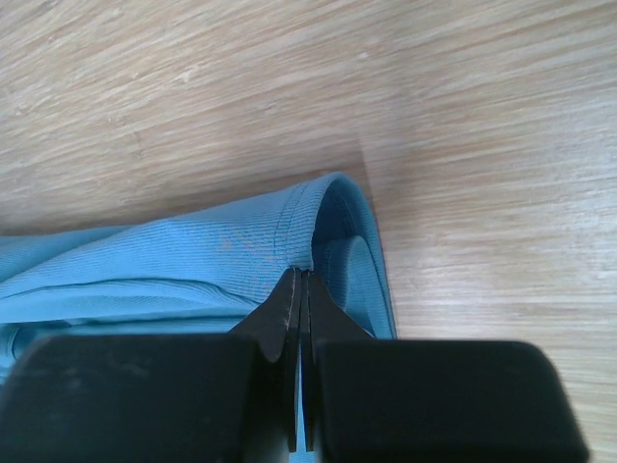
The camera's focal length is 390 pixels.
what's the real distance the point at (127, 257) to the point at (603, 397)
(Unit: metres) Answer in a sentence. The distance of the point at (127, 257) from the point at (603, 397) is about 0.243 m.
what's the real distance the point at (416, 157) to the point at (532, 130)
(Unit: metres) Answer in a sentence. The distance of the point at (416, 157) from the point at (532, 130) is about 0.047 m.
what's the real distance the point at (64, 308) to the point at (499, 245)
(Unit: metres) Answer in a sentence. The distance of the point at (64, 308) from the point at (499, 245) is about 0.273 m.
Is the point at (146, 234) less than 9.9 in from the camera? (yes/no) Yes
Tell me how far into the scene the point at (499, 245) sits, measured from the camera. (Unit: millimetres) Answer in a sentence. The point at (499, 245) sits 173 mm from the camera.
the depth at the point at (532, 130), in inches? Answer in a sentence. From the lens, the point at (532, 130) is about 6.1 in away.
